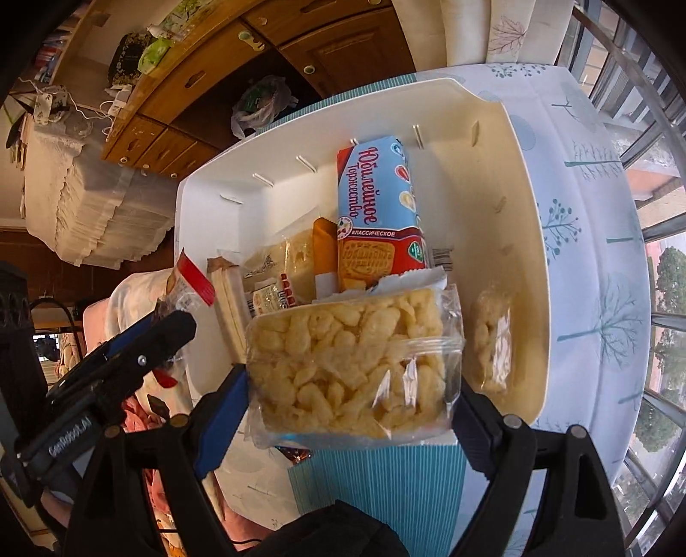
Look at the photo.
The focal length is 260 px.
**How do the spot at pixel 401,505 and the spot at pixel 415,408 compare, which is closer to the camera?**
Looks like the spot at pixel 415,408.

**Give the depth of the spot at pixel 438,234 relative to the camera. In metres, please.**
Roughly 0.222 m.

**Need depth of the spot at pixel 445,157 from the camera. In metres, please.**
0.213 m or so.

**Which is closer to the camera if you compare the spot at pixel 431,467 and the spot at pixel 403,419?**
The spot at pixel 403,419 is in front.

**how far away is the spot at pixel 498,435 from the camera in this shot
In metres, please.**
Its depth is about 0.062 m.

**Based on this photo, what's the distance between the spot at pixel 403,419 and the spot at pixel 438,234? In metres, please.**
About 0.180 m apart.

